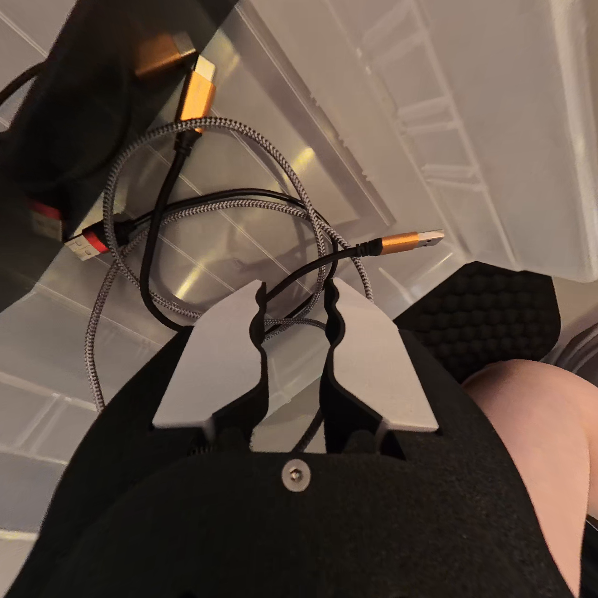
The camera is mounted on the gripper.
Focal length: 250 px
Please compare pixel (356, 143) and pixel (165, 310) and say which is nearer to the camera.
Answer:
pixel (356, 143)
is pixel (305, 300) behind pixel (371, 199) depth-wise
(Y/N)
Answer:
Y
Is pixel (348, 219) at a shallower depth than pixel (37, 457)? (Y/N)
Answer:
N
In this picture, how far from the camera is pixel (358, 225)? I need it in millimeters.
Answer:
162 millimetres
